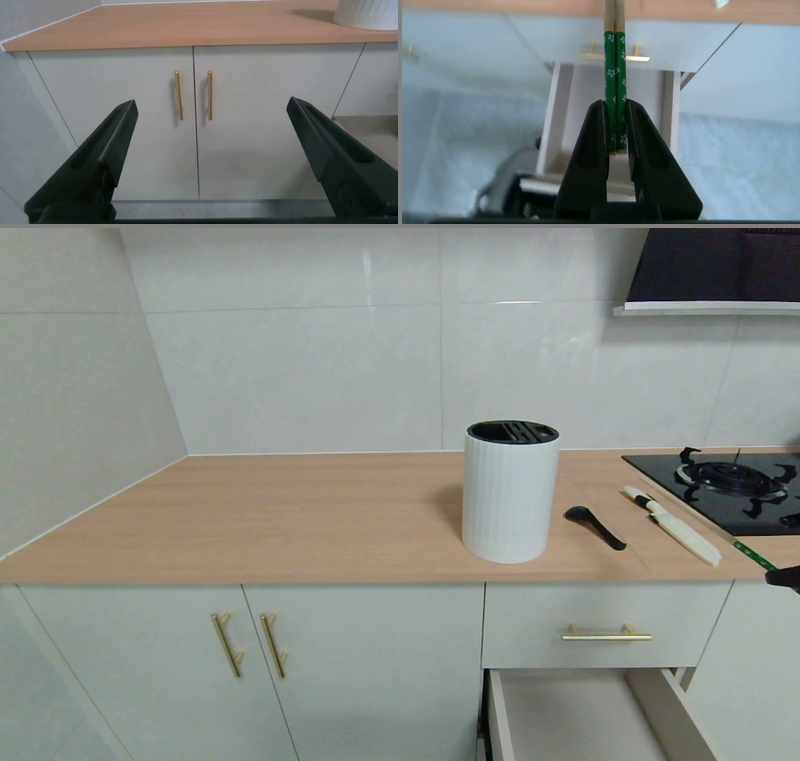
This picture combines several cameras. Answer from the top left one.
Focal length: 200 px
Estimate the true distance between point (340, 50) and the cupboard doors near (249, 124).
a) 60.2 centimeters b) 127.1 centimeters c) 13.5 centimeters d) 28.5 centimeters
d

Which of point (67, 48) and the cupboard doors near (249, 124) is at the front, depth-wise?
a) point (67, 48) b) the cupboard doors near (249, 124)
a

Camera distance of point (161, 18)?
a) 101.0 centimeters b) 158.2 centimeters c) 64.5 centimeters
c

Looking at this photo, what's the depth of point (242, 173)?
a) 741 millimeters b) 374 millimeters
a

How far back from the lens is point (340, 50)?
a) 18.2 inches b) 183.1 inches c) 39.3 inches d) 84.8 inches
a

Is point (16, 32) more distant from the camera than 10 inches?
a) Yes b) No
a

